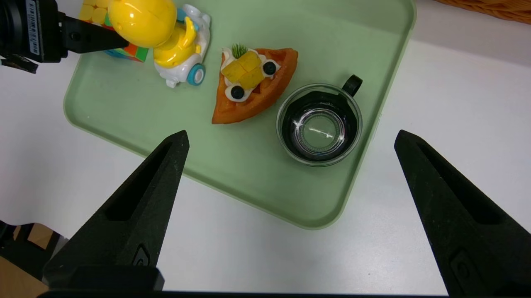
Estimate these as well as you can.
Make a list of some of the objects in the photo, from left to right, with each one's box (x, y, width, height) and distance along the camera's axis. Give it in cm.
green tray: [65, 0, 351, 229], 34.8 cm
yellow toy car: [109, 0, 102, 88], 28.3 cm
glass cup: [276, 75, 87, 92], 29.0 cm

